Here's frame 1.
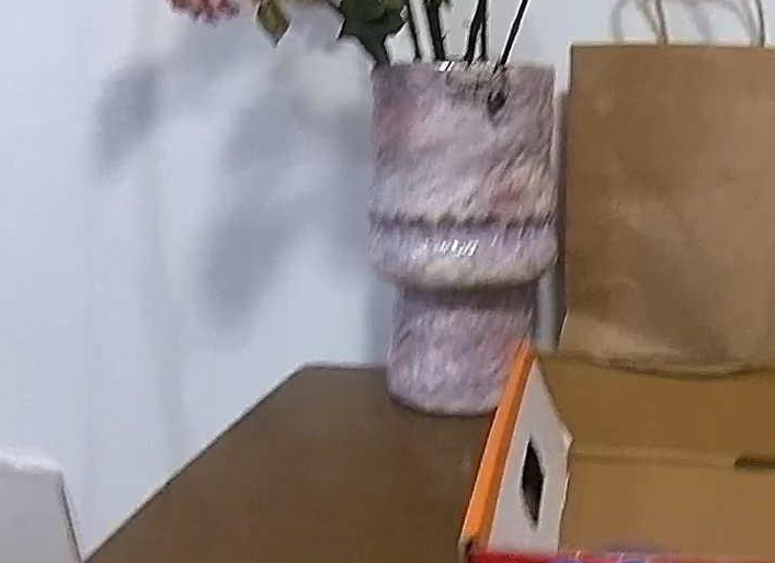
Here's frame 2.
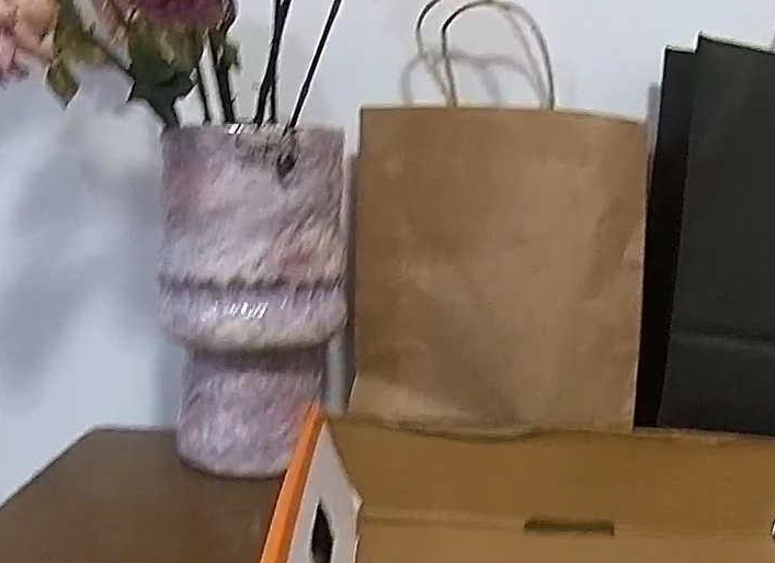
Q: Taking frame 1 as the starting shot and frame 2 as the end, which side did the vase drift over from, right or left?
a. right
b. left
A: a
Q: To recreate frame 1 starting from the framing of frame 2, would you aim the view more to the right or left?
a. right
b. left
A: b
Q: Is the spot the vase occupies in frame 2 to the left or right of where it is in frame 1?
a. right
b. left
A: b
